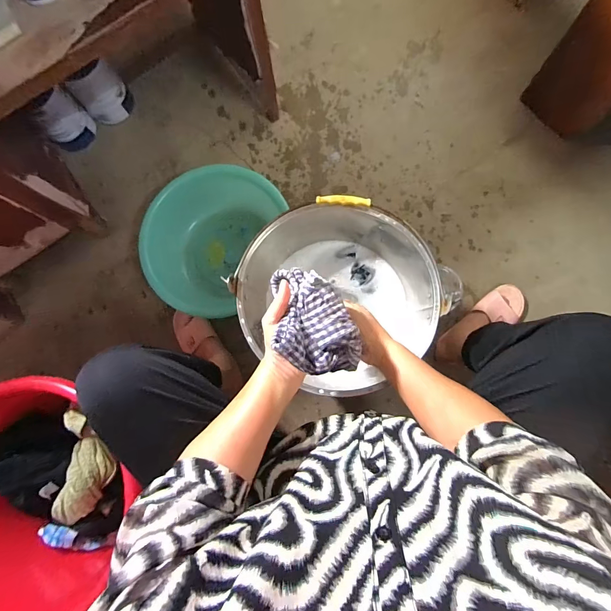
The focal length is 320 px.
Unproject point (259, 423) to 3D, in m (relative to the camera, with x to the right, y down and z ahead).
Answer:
(-0.056, 0.142, 0.386)

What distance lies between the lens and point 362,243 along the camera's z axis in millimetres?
676

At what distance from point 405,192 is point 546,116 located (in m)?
0.386

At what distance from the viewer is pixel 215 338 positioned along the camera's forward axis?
771 millimetres

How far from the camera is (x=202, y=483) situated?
332 millimetres

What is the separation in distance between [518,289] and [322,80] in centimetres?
76.3

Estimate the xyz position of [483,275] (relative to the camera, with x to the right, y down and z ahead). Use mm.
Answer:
(445, -76, 804)

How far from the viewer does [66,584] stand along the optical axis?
1.923 ft

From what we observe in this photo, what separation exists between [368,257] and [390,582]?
52.8cm

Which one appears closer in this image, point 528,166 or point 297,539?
point 297,539

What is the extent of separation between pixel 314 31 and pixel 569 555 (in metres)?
1.194

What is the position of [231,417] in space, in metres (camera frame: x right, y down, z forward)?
(-0.088, 0.134, 0.385)

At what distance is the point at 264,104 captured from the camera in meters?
0.822

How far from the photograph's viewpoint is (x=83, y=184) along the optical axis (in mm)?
886

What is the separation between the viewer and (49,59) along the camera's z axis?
0.499 m

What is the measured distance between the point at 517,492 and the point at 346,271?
0.453m

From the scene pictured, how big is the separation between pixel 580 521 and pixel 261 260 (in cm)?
59.0

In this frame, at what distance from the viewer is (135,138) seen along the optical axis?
92.1cm

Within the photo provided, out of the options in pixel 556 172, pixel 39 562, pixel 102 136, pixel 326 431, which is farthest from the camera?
pixel 102 136

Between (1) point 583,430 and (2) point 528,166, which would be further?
(2) point 528,166

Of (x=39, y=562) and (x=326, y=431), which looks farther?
(x=39, y=562)

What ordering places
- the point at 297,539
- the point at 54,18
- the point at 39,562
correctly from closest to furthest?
the point at 297,539, the point at 54,18, the point at 39,562

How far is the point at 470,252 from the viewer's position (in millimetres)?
808
